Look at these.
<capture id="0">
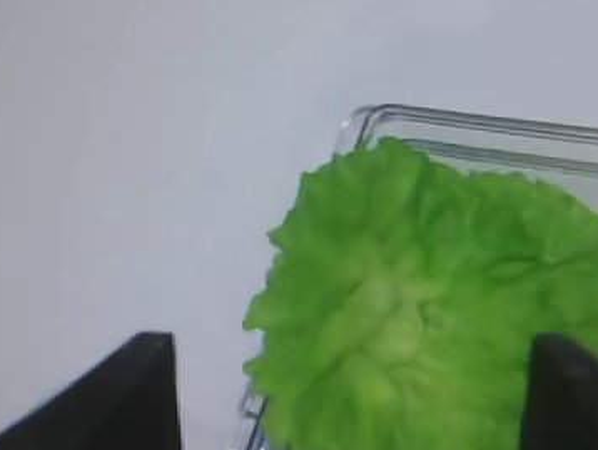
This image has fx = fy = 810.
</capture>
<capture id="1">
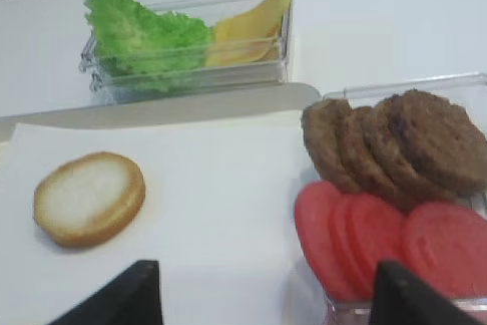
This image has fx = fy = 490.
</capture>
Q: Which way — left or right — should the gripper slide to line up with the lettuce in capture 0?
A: Right
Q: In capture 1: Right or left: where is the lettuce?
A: Left
